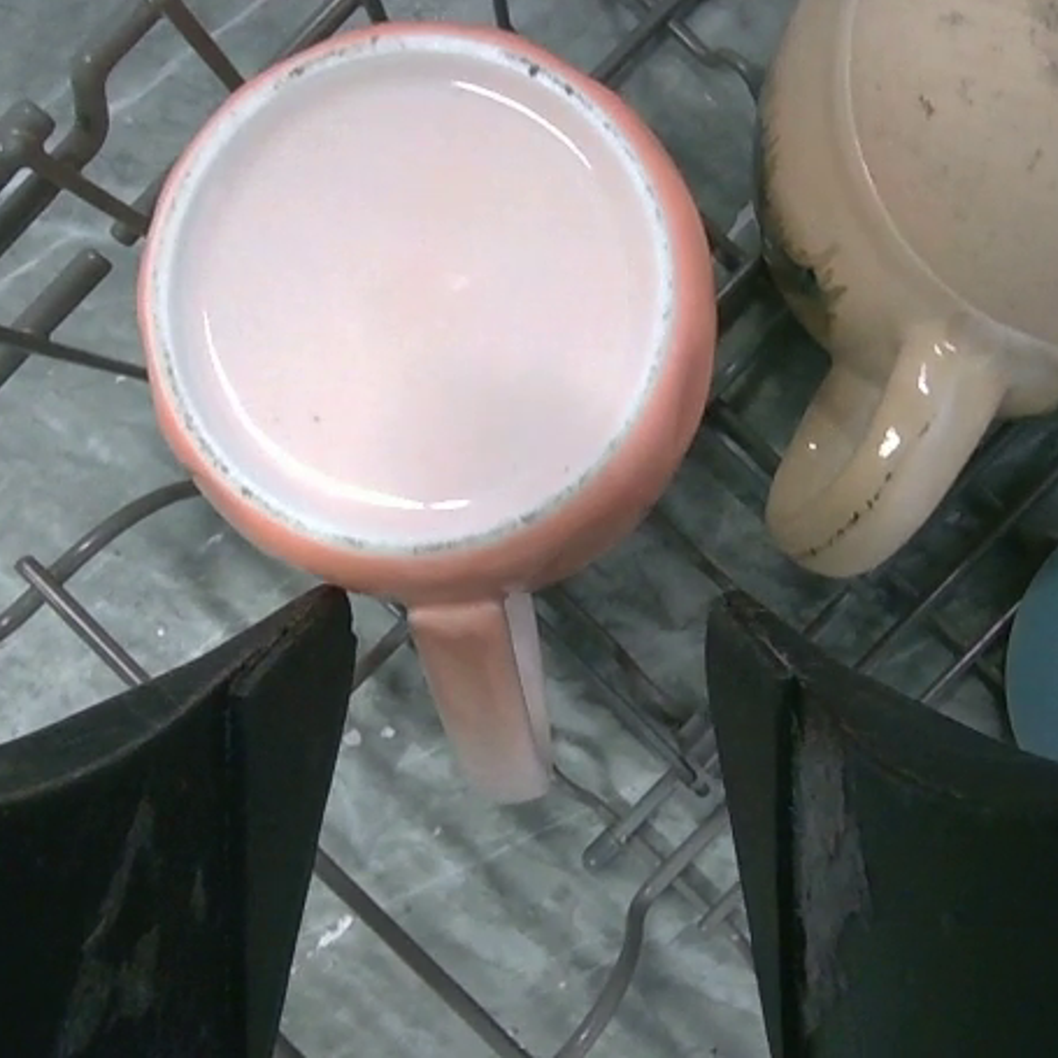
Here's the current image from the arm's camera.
**Question:** Pushing the tan mug near x=1024, y=149 away from the pink mug near x=431, y=308: left or right, camera view?
**Answer:** Right.

**Question:** Is there more horizontal room between the tan mug near x=1024, y=149 and the right edge of the photo than between it and the left edge?
**Answer:** No.

